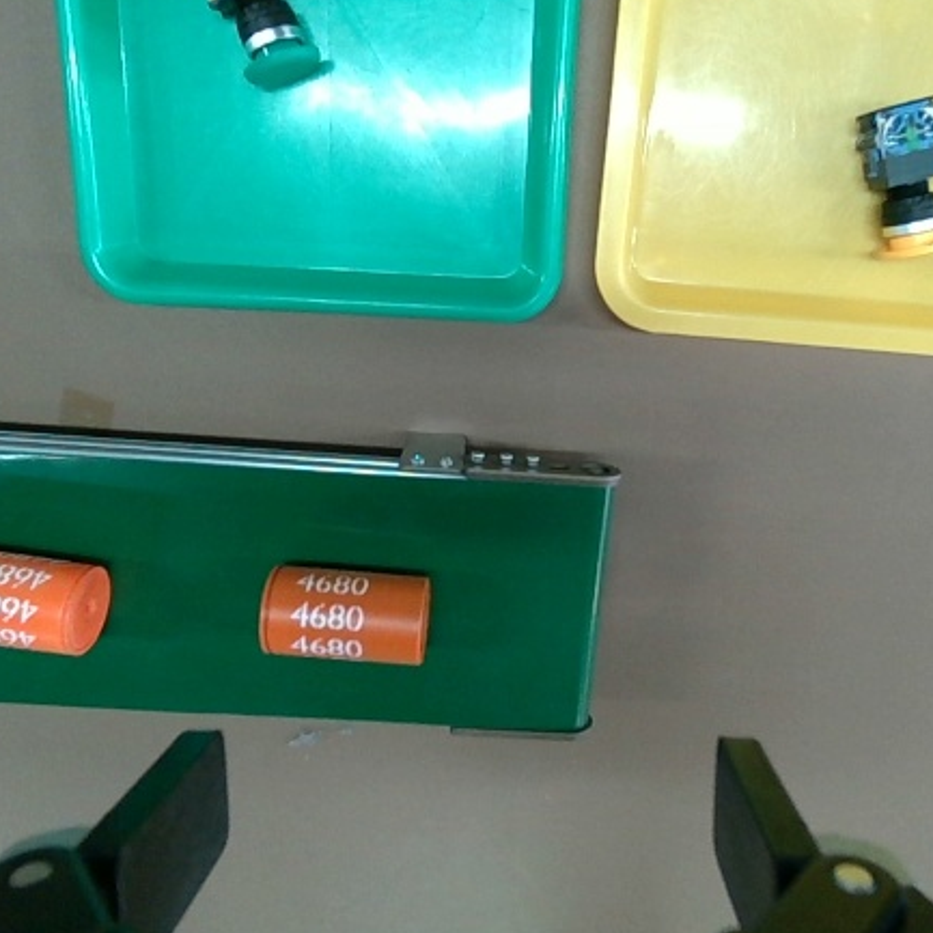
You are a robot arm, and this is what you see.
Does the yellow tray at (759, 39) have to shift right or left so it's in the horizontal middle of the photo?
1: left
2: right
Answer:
1
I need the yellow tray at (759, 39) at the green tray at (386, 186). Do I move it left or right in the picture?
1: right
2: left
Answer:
2
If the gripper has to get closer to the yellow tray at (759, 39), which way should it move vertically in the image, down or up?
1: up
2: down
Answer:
1
